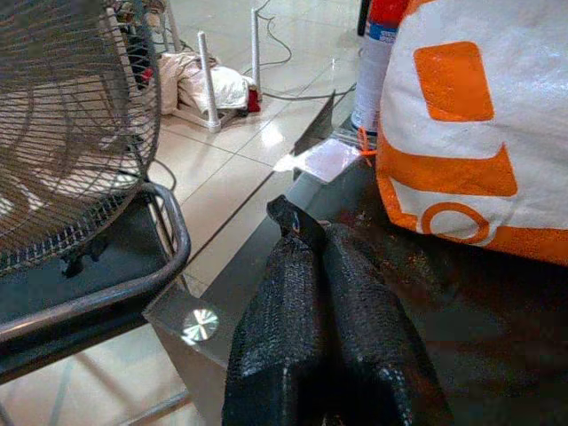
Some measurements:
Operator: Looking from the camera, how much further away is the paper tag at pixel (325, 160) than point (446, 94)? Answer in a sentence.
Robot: Depth-wise, the paper tag at pixel (325, 160) exceeds point (446, 94) by 19.7 cm.
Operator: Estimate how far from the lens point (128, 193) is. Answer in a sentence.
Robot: From where the picture was taken, point (128, 193) is about 42.3 cm away.
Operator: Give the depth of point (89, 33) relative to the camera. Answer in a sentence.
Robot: The depth of point (89, 33) is 32.4 cm.
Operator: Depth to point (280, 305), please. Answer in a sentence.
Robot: Looking through the camera, point (280, 305) is about 6.5 cm away.
